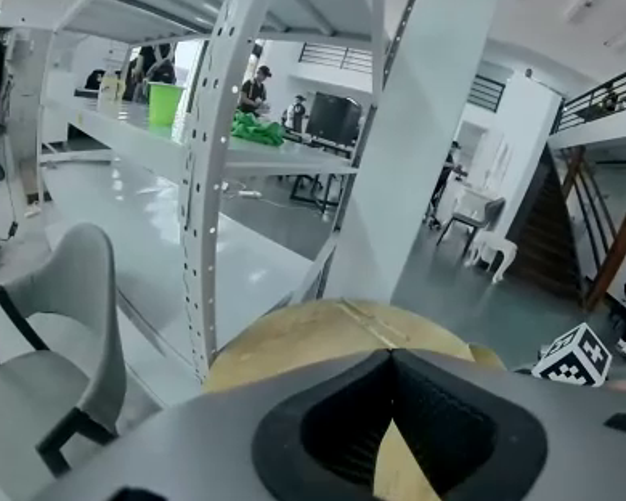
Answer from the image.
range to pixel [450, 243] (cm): 277
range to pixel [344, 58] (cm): 471
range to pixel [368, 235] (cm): 69
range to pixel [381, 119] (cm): 58
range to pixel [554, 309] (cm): 165
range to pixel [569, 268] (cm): 201
